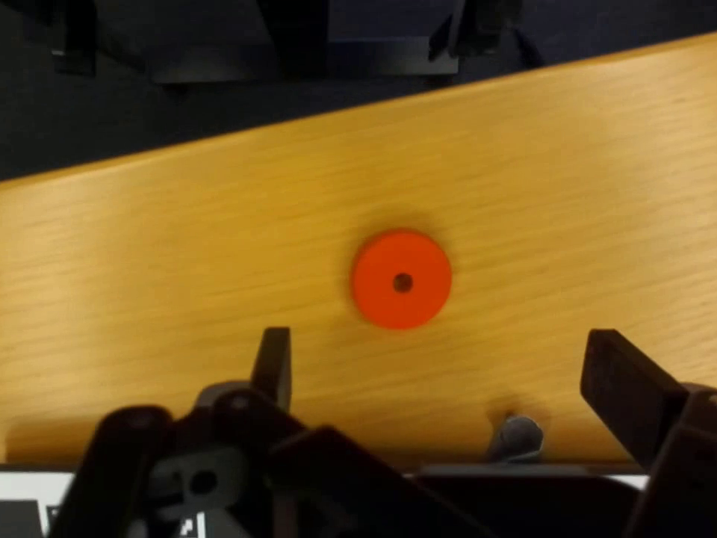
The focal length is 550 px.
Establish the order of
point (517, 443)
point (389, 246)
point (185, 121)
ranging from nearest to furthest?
point (389, 246), point (517, 443), point (185, 121)

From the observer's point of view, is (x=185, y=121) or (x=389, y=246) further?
(x=185, y=121)

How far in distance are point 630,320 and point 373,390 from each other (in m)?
0.104

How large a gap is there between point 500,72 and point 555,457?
1048mm

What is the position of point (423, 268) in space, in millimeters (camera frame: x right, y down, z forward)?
(23, 0, 199)

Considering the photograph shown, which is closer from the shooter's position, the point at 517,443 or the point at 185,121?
the point at 517,443

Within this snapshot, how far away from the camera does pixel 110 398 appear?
0.210 metres

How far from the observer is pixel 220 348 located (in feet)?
0.687

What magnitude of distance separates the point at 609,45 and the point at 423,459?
1.165 metres

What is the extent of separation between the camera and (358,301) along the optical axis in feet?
0.658

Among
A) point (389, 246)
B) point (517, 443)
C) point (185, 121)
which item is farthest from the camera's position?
point (185, 121)

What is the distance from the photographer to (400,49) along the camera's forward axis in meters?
1.070

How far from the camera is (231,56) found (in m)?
1.061

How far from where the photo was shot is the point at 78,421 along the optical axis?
8.32 inches

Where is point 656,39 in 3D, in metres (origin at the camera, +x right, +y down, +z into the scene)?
(0.606, -0.466, 1.146)

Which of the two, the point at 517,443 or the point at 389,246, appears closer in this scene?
the point at 389,246

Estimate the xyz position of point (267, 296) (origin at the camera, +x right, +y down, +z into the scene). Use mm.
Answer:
(-35, 10, 207)

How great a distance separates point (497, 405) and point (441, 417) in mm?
23

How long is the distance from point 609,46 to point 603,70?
3.618 feet

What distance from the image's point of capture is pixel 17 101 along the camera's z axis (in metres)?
1.139

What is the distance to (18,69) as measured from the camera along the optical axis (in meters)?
1.126

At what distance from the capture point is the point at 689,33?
1148mm

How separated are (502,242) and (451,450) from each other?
87 millimetres
